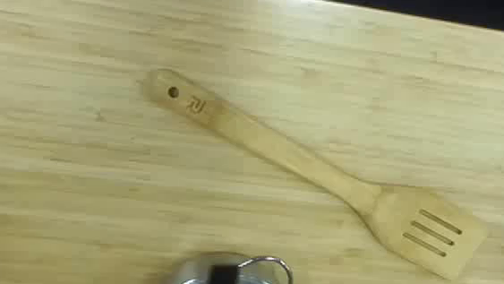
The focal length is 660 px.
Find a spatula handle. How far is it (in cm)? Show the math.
Location: (175, 92)
Opposite edges: (147, 77), (374, 200)
Span in the image = sqrt((374 - 147)**2 + (200 - 77)**2) = 258 px
Physical span ~ 19.9 cm
Distance from the camera = focal length * physical span / span in the image = 660 * 19.9 / 258 = 50.9 cm
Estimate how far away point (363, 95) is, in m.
0.499
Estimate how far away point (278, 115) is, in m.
0.494
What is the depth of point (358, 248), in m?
0.550
